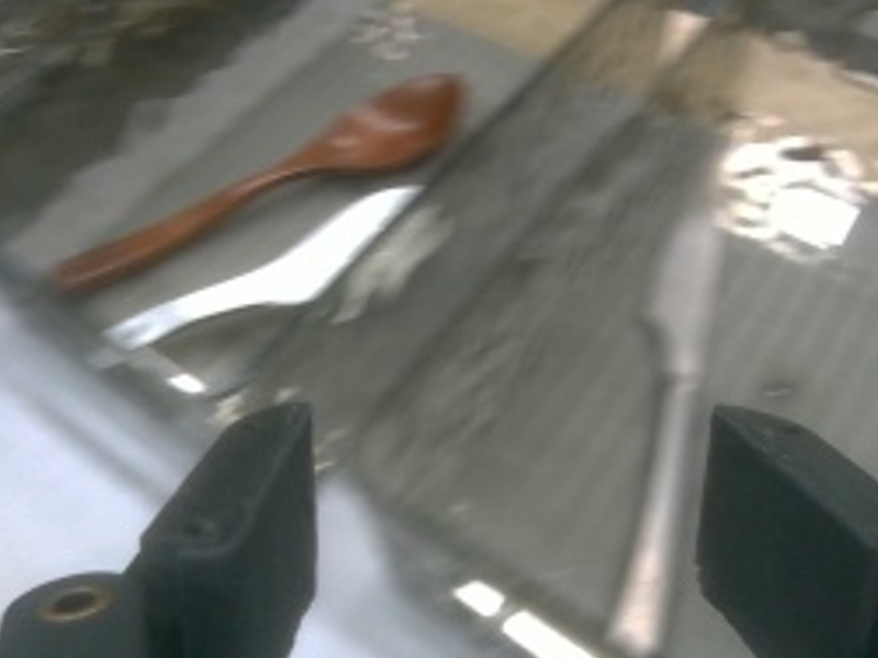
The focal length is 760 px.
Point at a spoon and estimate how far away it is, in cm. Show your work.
Position in the image: (278, 173)
Opposite edges: (75, 289), (463, 95)
Apparent span = sqrt((463 - 75)^2 + (289 - 95)^2) = 434 px
Actual span: about 17.1 cm
Distance from the camera = focal length * actual span / apparent span = 760 * 17.1 / 434 = 29.9 cm
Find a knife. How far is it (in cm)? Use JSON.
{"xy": [669, 442], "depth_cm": 25.1}
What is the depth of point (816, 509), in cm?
7.6
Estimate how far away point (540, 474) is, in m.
0.247
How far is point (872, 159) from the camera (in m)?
0.305
